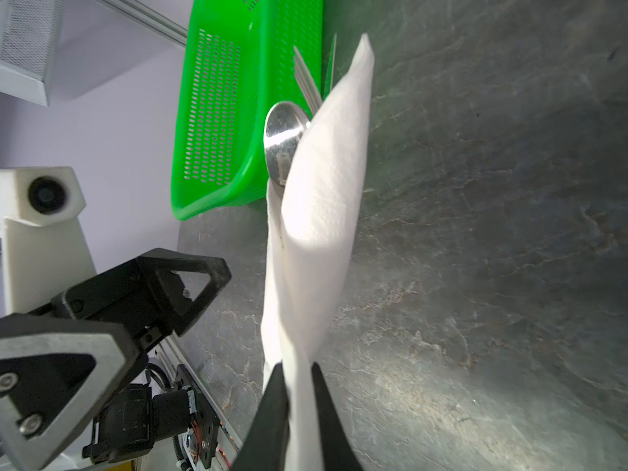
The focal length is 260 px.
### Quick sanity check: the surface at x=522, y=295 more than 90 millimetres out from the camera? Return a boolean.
true

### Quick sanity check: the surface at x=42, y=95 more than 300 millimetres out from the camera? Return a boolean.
true

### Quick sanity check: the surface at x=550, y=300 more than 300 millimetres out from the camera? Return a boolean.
false

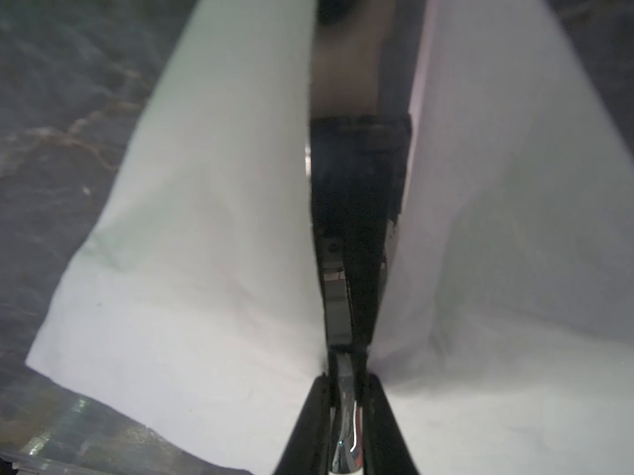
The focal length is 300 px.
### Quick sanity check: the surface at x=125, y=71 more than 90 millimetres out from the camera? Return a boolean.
false

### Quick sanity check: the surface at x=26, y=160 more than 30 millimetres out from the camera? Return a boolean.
true

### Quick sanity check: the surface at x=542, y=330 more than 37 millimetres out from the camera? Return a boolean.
true

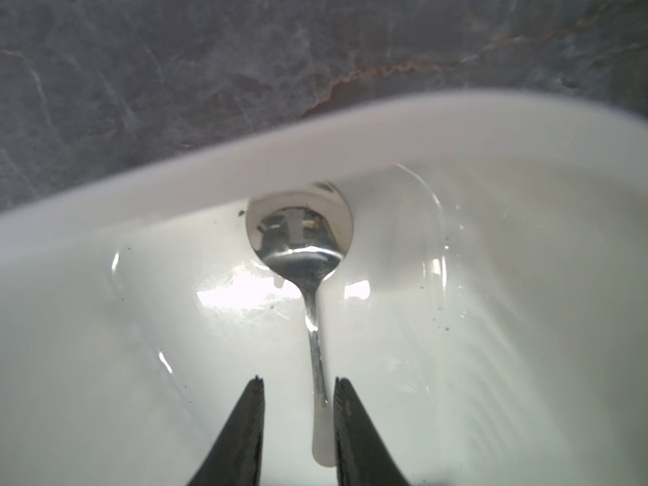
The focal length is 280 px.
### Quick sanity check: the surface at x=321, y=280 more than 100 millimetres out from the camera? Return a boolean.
true

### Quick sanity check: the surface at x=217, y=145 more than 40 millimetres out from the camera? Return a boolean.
true

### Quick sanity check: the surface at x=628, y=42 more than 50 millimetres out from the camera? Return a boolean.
true

